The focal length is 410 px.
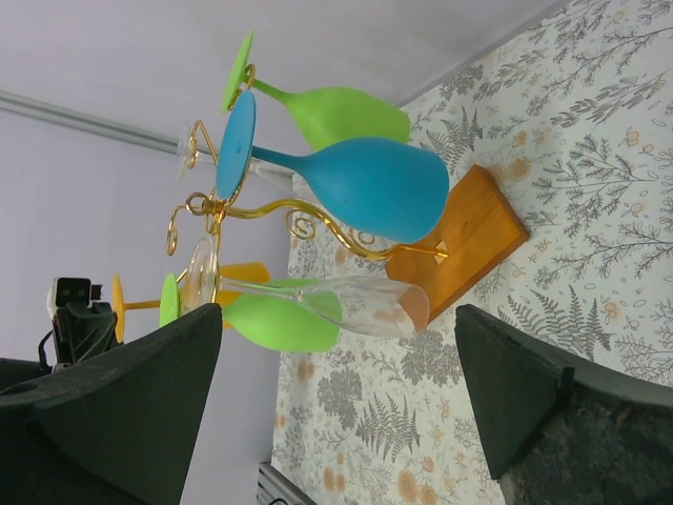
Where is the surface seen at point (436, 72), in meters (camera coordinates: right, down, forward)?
(0.149, -0.285, 0.629)

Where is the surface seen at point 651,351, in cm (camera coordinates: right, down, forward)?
(26.5, 8.1, 34.6)

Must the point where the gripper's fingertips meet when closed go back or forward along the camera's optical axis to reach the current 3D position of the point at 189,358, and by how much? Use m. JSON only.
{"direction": "back", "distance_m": 0.033}

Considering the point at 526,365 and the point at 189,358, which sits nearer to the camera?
the point at 526,365

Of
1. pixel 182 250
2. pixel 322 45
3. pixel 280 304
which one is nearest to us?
pixel 280 304

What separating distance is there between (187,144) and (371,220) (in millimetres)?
248

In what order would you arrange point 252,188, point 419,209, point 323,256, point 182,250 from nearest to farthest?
point 419,209
point 323,256
point 182,250
point 252,188

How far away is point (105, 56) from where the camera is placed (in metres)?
0.65

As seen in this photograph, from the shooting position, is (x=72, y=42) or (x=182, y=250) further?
(x=182, y=250)

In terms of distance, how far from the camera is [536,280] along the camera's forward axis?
0.45 m

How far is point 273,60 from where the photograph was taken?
0.63 meters

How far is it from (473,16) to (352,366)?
55.6cm

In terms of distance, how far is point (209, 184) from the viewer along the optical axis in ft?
3.28

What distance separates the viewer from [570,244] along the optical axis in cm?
42.0

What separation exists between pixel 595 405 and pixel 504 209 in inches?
17.32

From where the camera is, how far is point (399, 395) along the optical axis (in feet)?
1.99

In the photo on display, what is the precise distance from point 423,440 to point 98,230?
762mm

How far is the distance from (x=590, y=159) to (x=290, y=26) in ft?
1.35

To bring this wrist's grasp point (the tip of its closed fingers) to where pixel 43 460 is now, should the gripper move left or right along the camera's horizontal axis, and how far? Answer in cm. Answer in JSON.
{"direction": "left", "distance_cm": 4.4}

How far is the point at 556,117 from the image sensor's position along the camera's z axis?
1.485 feet

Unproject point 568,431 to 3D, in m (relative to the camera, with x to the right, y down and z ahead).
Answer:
(0.042, 0.032, 0.075)

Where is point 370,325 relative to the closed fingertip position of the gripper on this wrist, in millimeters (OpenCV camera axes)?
(28, 43, 225)

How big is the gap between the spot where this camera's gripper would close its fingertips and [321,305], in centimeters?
20.7

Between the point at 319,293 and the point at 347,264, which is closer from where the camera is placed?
the point at 319,293

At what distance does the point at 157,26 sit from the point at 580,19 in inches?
21.31

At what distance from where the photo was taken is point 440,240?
55.3cm

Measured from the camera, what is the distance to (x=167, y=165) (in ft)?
3.12
